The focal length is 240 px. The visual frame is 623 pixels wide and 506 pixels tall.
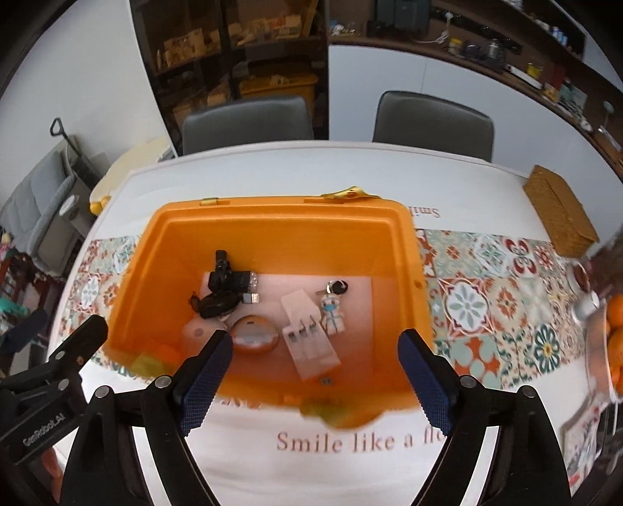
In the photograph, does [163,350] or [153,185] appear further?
[153,185]

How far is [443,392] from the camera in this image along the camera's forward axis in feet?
0.222

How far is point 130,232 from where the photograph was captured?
0.433 metres

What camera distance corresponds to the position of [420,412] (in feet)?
0.813

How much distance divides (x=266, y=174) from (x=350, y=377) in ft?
1.416

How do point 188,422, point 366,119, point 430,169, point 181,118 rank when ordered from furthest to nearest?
1. point 181,118
2. point 366,119
3. point 430,169
4. point 188,422

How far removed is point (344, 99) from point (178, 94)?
2.899ft

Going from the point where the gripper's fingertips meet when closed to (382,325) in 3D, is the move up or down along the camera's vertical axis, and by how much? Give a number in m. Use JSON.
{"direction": "down", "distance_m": 0.026}

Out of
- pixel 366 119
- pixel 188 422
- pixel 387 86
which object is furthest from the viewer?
pixel 366 119

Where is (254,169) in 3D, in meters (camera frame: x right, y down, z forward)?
(-0.141, -0.226, 0.507)

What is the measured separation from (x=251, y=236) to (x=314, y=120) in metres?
1.127

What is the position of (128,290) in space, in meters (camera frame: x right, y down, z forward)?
(-0.193, 0.023, 0.192)

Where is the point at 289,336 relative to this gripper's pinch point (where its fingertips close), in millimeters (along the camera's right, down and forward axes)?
(-32, 46, 152)

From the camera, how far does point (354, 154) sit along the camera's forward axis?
0.526 metres

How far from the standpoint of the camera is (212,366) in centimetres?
9.0

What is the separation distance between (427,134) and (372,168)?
239mm

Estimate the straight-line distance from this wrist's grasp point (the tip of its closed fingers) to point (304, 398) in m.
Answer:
0.051

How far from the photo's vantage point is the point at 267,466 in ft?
0.719

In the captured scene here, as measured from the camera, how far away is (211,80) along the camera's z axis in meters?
0.910

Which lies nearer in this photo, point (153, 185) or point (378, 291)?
point (378, 291)

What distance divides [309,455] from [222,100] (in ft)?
4.516

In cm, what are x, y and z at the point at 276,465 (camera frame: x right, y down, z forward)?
(-4.8, 24.4, 22.0)

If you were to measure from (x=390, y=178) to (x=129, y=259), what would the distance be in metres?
0.588

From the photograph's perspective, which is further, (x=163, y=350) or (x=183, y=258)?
(x=183, y=258)

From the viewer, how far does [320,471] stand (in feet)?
0.707

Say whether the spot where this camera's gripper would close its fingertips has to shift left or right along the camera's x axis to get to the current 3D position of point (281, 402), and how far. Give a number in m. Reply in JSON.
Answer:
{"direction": "left", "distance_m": 0.024}

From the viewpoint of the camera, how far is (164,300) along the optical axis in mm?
252
